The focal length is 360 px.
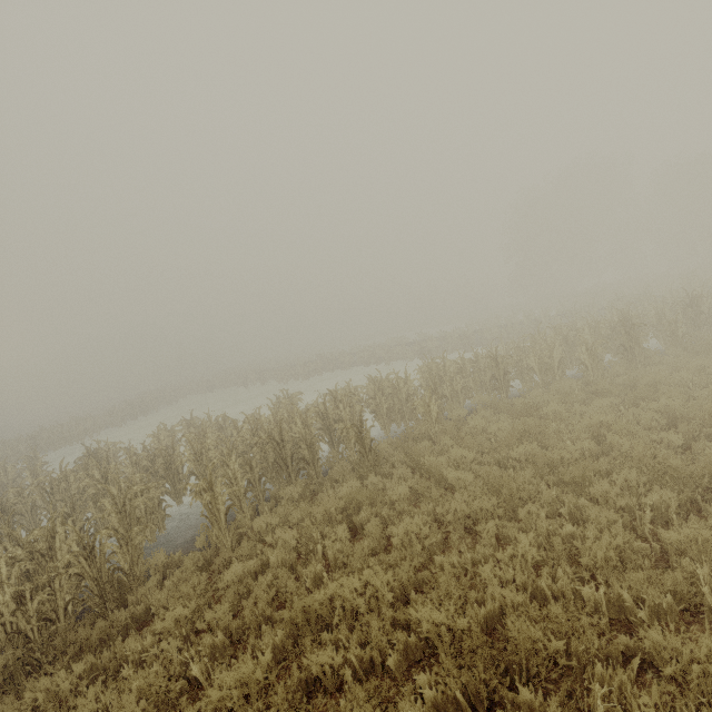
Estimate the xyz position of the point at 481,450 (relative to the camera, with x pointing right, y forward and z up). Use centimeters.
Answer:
(287, 817, -216)

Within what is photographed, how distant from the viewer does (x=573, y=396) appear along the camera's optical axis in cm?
966

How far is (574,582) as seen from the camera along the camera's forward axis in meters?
4.09

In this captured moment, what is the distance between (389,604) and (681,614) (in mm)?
3135

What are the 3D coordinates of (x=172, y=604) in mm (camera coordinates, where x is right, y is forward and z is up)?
(-2494, 4852, -3389)

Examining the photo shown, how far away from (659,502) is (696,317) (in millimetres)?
12548

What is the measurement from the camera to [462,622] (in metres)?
3.63

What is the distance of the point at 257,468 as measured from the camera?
8.56m

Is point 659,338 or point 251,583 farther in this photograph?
point 659,338

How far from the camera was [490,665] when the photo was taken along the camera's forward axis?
10.6 ft

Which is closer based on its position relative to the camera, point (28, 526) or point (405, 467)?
point (405, 467)

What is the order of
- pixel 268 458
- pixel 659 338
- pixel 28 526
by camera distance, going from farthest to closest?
pixel 659 338 > pixel 28 526 > pixel 268 458

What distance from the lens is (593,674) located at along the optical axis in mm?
3172

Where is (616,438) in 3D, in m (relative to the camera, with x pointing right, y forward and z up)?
(4.84, 6.61, -1.54)

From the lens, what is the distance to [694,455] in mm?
6336

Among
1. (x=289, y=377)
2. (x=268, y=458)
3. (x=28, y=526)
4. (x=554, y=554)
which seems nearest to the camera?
(x=554, y=554)

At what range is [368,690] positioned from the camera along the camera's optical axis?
3465 mm

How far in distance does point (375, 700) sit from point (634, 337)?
12.7 metres
